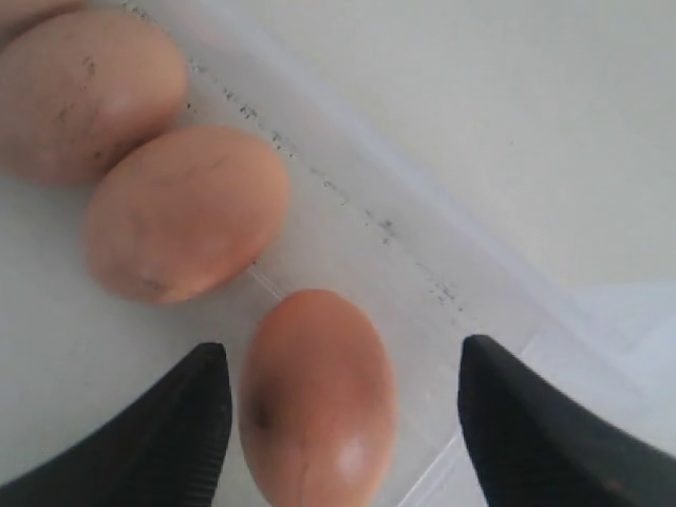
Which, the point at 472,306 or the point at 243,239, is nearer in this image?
the point at 243,239

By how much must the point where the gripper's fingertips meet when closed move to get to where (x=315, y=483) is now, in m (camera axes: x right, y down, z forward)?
(-0.006, 0.024, 0.000)

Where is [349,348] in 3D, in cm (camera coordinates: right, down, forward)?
(0.3, 2.8, 12.9)

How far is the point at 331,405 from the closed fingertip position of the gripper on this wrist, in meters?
0.007

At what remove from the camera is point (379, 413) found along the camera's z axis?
0.13 meters

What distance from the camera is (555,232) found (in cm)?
17.7

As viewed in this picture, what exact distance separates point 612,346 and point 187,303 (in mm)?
141

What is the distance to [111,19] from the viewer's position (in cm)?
13.9

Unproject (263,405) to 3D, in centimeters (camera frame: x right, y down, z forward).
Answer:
(-1.7, 4.1, 12.4)

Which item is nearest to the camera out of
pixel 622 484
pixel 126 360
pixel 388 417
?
pixel 622 484

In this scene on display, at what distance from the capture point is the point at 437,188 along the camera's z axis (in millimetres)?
177

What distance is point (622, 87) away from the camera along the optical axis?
184mm

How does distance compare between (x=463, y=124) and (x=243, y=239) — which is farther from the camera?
(x=463, y=124)

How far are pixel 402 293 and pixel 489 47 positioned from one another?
91 millimetres

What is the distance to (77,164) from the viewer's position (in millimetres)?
132

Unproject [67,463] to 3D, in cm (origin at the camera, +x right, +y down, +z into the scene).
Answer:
(-3.7, 3.2, 7.3)

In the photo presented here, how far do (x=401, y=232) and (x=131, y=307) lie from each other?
0.300 feet

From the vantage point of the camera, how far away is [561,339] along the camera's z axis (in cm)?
17.4

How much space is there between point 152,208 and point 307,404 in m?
0.06

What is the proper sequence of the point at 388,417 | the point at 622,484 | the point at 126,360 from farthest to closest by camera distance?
the point at 126,360
the point at 388,417
the point at 622,484

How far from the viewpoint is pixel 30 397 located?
0.540 feet

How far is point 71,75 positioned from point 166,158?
0.101ft

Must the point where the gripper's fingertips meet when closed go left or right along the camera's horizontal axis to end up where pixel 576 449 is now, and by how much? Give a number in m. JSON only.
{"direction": "right", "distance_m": 0.032}

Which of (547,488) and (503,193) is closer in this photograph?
(547,488)

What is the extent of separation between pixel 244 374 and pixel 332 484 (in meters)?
0.03

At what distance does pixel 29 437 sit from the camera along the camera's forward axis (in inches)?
6.44

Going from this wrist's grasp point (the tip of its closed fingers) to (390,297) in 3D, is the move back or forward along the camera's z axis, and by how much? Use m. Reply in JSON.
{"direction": "forward", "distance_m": 0.052}
